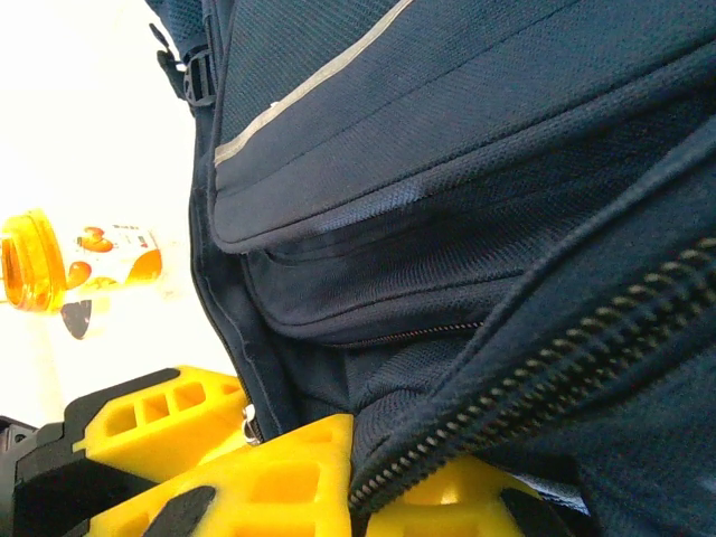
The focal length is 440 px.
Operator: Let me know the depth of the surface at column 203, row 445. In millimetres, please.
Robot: ~158 millimetres
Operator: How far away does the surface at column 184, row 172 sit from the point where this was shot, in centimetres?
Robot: ~39.2 centimetres
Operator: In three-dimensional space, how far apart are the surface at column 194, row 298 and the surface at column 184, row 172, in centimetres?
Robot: ~11.3 centimetres
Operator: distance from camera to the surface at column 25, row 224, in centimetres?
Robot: ~36.9 centimetres
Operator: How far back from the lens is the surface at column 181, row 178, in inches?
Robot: ~15.5 inches
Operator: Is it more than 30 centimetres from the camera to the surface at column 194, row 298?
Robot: Yes
